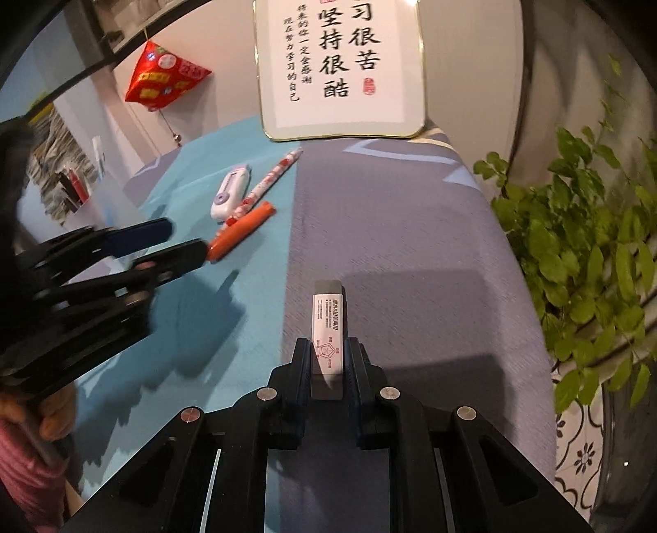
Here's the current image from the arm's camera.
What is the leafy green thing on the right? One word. Plant
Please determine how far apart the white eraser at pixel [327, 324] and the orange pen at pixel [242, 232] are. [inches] 4.2
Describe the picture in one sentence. A black gripper holds an eraser over a blue and grey cloth-covered table with stationery, a sign with Chinese writing and a leafy green plant nearby.
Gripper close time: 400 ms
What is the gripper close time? The gripper close time is 400 ms.
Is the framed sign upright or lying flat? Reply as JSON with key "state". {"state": "upright"}
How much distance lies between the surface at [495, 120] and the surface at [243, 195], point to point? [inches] 27.2
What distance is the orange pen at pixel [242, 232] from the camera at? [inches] 7.4
